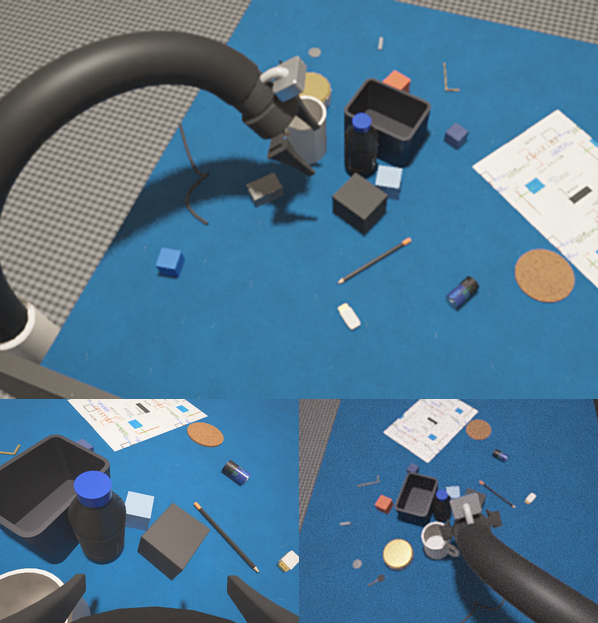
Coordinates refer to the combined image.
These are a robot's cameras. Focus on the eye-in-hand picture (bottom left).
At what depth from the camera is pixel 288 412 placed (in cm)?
58.2

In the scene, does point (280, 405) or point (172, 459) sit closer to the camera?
point (172, 459)

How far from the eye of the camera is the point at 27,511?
26.5 cm

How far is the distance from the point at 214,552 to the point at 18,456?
0.294m

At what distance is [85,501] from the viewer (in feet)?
0.480

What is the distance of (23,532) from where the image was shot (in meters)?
0.168

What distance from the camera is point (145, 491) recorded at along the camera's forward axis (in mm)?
326

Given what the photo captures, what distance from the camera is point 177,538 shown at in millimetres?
224

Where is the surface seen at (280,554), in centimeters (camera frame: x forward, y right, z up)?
(29.6, 21.3, -7.2)

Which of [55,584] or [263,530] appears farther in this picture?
[263,530]

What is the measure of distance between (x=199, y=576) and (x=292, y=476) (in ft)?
1.117

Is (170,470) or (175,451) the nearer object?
(170,470)

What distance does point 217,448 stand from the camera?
425 mm

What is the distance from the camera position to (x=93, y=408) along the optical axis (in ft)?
1.436

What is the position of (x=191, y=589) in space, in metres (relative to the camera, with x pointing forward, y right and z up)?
(0.247, 0.058, -0.107)

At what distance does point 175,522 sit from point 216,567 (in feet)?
0.330

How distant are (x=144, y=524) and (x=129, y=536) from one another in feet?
0.104
